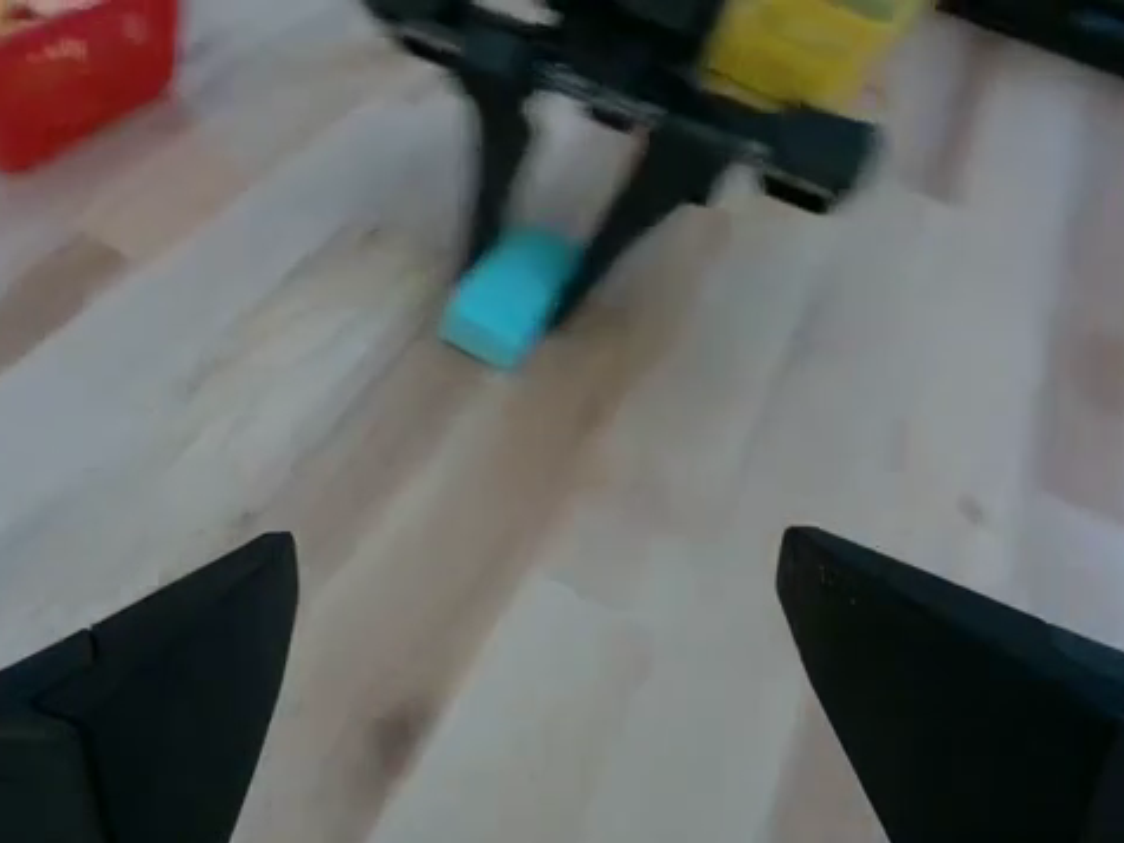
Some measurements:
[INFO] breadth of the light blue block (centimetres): 3.3
